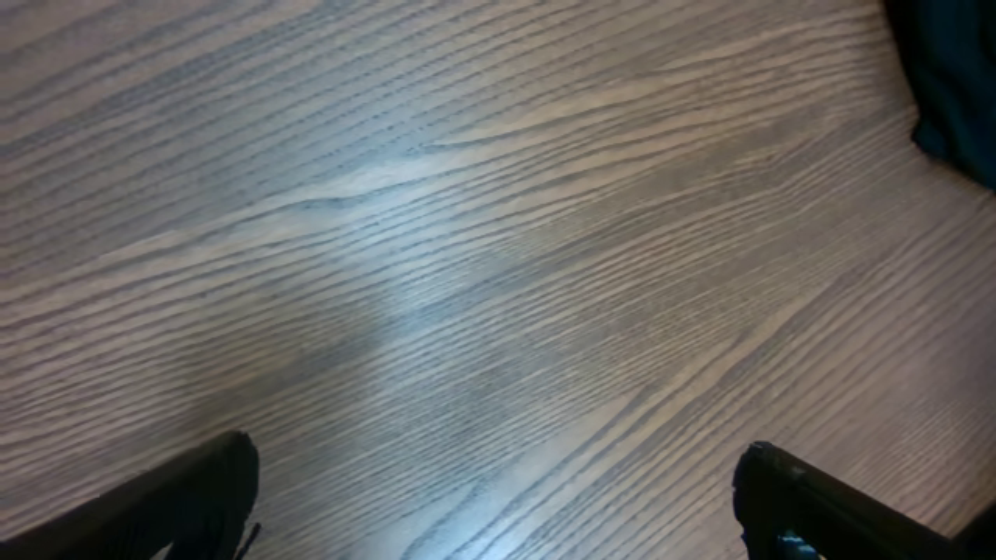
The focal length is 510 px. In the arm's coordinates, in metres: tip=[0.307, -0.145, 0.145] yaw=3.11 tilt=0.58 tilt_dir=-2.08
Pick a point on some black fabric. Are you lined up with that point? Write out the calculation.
Black fabric: at (942, 28)
Spot straight below the gripper: (404, 365)
Gap right in the image ≈ 0.344 m
Gap up in the image ≈ 0.213 m
Image right, in the arm's axes = (cos(yaw), sin(yaw)) = (cos(3.11), sin(3.11)) = (-1.000, 0.032)
Image up, in the arm's axes = (-sin(yaw), cos(yaw)) = (-0.032, -1.000)
Move = gap right × image right + gap up × image up = 0.344 × (-1.000, 0.032) + 0.213 × (-0.032, -1.000) = (-0.351, -0.202) m
Target = tip + move = (0.307, -0.145) + (-0.351, -0.202) = (-0.044, -0.347) m
Length of the move = √((-0.351)² + (-0.202)²) = 0.405 m
Lined up (within 0.02 m)? 0.405 ≥ 0.02, so no
